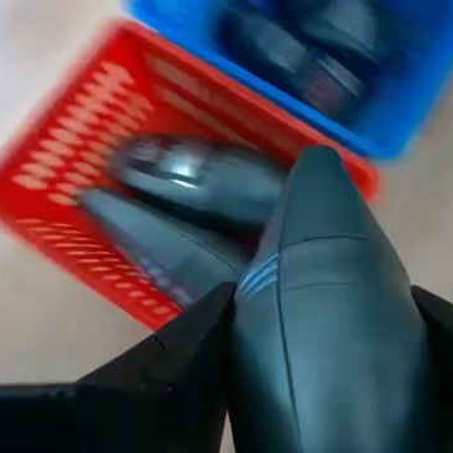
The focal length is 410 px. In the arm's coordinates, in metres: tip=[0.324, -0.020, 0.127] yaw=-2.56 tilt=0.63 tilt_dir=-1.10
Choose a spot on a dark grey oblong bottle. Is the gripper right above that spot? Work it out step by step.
Dark grey oblong bottle: pixel (324, 302)
Spot straight below the gripper: (319, 301)
Gap right in the picture ≈ -0.005 m
Gap up in the picture ≈ -0.004 m
Picture right, in the arm's axes = (cos(yaw), sin(yaw)) = (cos(-2.56), sin(-2.56)) = (-0.836, -0.549)
Picture up, in the arm's axes = (-sin(yaw), cos(yaw)) = (0.549, -0.836)
Move = gap right × picture right + gap up × picture up = -0.005 × (-0.836, -0.549) + (-0.004) × (0.549, -0.836) = (0.002, 0.006) m
New position = tip + move = (0.324, -0.020) + (0.002, 0.006) = (0.326, -0.014) m
Distance to move = √(0.002² + 0.006²) = 0.006 m
Lined up (within 0.02 m)? 0.006 < 0.02, so yes
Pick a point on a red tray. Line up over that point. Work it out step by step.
Red tray: pixel (64, 176)
Spot straight below the gripper: (319, 301)
Gap right in the picture ≈ -0.116 m
Gap up in the picture ≈ 0.073 m
Picture right, in the arm's axes = (cos(yaw), sin(yaw)) = (cos(-2.56), sin(-2.56)) = (-0.836, -0.549)
Picture up, in the arm's axes = (-sin(yaw), cos(yaw)) = (0.549, -0.836)
Move = gap right × picture right + gap up × picture up = -0.116 × (-0.836, -0.549) + 0.073 × (0.549, -0.836) = (0.137, 0.003) m
New position = tip + move = (0.324, -0.020) + (0.137, 0.003) = (0.461, -0.017) m
Distance to move = √(0.137² + 0.003²) = 0.137 m
Lined up before the move (within 0.02 m)? 0.137 ≥ 0.02, so no
